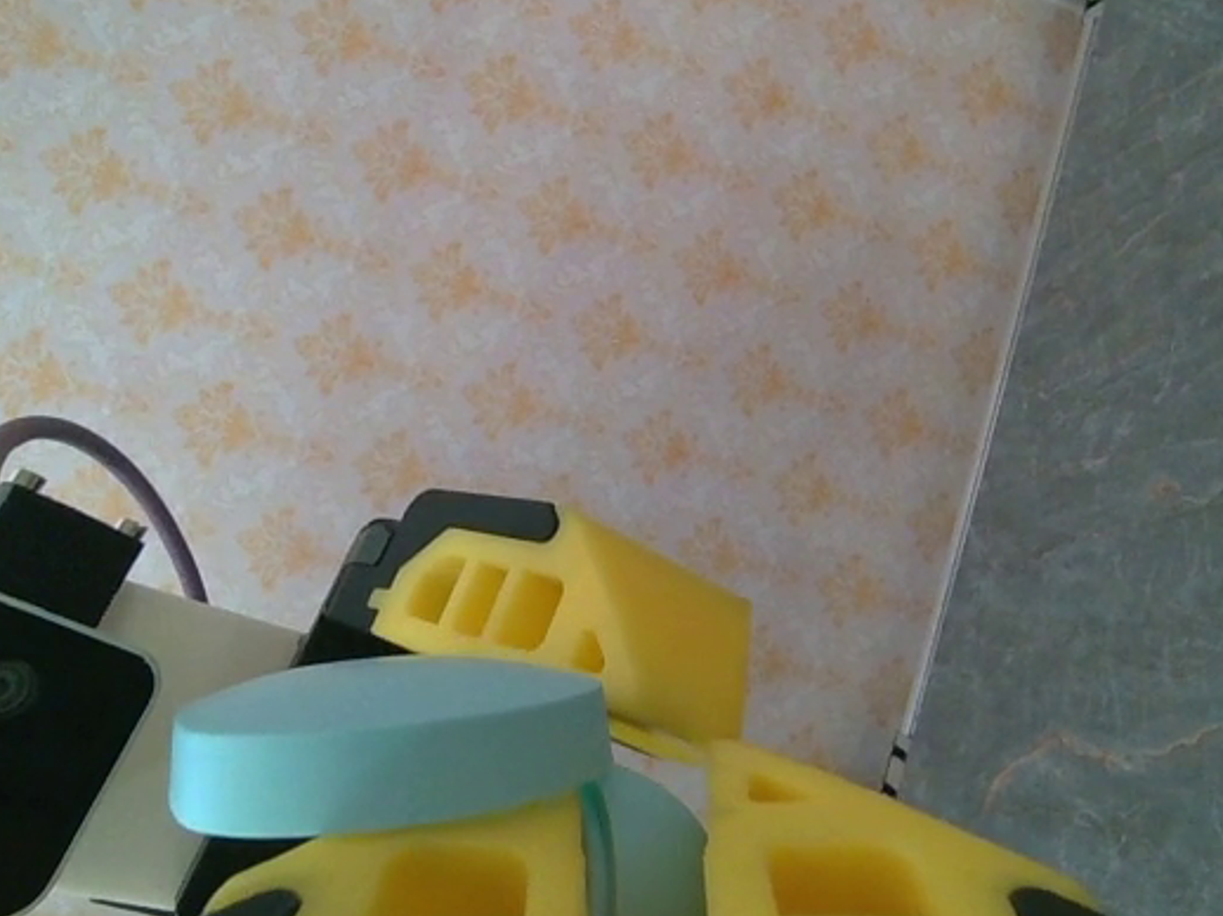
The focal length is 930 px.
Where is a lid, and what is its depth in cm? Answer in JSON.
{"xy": [393, 742], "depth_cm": 7.1}
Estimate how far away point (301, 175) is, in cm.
64.4
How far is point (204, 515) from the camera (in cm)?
63.6
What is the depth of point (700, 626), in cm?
12.3
